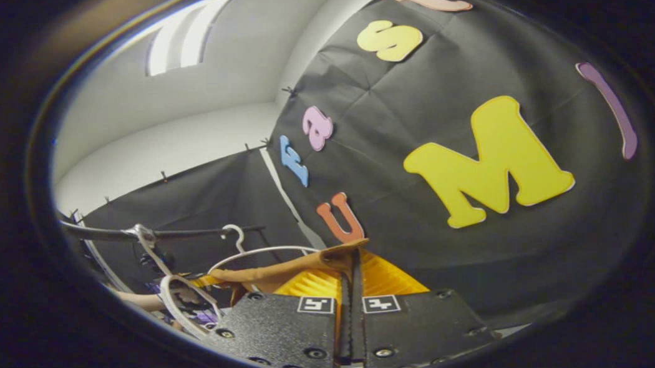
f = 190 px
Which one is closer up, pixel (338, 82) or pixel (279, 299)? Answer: Depth-wise, of pixel (338, 82) and pixel (279, 299), the nearer is pixel (279, 299).
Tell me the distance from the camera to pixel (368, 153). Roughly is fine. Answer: The depth of pixel (368, 153) is 60 cm.
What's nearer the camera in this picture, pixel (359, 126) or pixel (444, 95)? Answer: Pixel (359, 126) and pixel (444, 95) differ in depth, and the closer of them is pixel (444, 95).
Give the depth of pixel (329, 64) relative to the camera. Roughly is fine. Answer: Judging by eye, pixel (329, 64) is 57 cm from the camera.
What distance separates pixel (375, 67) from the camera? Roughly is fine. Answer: The depth of pixel (375, 67) is 43 cm.
